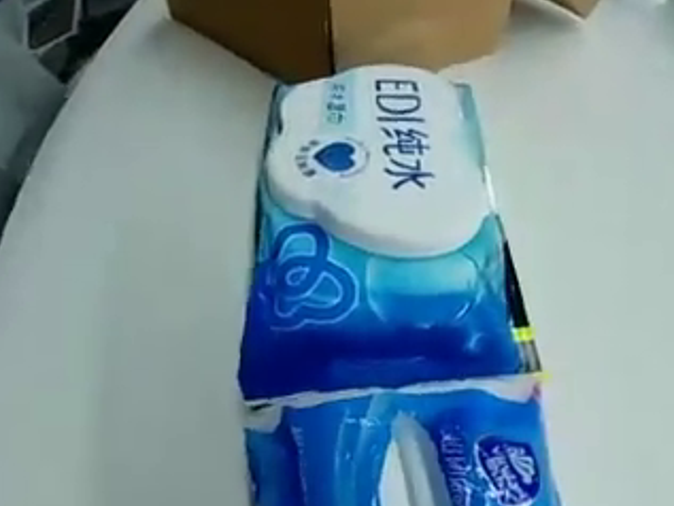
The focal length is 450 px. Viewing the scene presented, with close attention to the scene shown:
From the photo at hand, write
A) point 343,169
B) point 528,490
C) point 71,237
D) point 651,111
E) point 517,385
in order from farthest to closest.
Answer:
point 651,111 > point 71,237 > point 343,169 > point 517,385 > point 528,490

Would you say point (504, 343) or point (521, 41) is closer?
point (504, 343)

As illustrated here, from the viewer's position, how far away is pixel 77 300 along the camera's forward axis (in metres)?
0.213

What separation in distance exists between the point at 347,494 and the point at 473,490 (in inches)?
1.25

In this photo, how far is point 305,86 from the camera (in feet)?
0.605

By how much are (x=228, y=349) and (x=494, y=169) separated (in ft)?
0.551

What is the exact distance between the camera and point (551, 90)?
0.290 meters

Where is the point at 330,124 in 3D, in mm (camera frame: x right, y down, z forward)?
(-4, -48, 163)

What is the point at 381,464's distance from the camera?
10.2 centimetres

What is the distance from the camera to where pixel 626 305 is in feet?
0.612

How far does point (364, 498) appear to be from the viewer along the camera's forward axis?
0.318ft

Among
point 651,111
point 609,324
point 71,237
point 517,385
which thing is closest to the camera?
point 517,385

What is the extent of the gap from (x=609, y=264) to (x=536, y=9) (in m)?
0.324

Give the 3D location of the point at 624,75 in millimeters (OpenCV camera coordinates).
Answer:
(230, -173, 314)

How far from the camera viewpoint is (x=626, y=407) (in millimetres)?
157

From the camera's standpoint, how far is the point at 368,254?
5.29 inches

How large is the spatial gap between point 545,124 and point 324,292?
0.699ft

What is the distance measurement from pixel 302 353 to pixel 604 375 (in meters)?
0.133

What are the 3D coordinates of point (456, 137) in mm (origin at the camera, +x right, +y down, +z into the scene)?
(42, -45, 161)

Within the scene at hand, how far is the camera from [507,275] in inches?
7.69

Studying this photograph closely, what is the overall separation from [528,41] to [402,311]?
0.321 meters

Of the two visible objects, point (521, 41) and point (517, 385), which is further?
point (521, 41)

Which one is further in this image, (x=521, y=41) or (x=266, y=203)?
(x=521, y=41)
